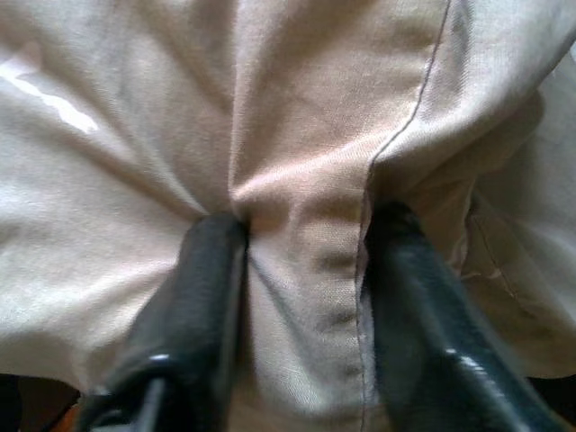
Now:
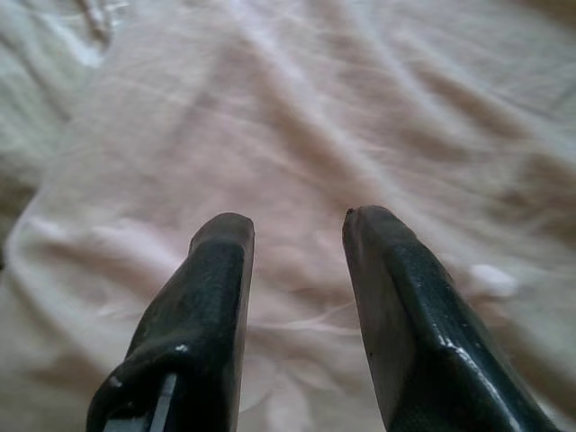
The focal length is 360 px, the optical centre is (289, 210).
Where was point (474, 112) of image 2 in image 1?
out of view
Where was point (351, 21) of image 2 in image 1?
out of view
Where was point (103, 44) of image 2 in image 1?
out of view
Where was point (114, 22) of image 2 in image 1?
out of view
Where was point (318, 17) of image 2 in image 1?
out of view
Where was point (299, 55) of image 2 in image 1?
out of view
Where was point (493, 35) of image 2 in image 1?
out of view
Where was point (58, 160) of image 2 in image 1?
out of view
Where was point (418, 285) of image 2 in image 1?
on the gripper
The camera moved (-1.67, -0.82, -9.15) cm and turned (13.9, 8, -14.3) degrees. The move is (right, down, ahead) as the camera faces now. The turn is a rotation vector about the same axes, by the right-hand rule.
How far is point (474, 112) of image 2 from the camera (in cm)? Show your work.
Same point in image 1: out of view, so can't triangulate
Depth ≈ 17.9 cm
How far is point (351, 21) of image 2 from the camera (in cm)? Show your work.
Same point in image 1: out of view, so can't triangulate
Depth ≈ 18.5 cm
